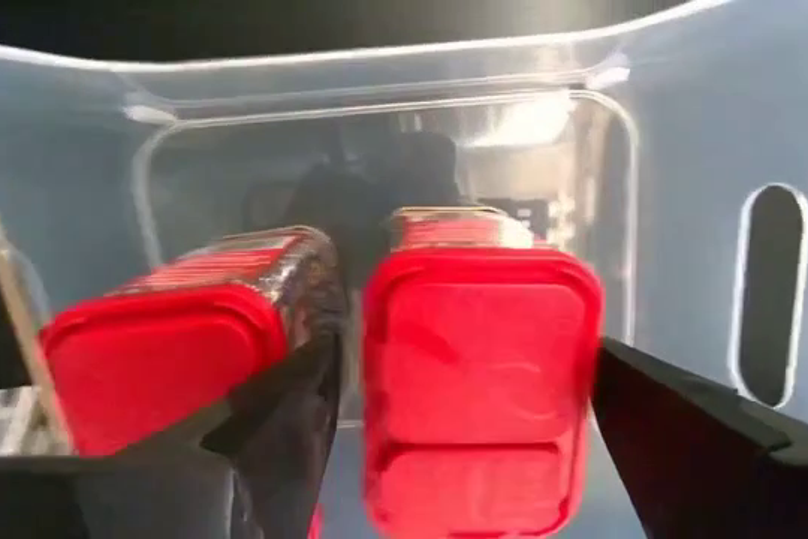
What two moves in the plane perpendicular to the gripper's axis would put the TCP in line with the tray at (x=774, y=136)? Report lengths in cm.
11.8 cm to the right and 4.0 cm up
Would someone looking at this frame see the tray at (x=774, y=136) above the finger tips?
yes
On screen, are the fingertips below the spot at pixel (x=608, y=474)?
no
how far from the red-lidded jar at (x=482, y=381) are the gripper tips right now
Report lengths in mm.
approximately 15 mm
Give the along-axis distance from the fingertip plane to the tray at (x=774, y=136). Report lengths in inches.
approximately 3.4 in
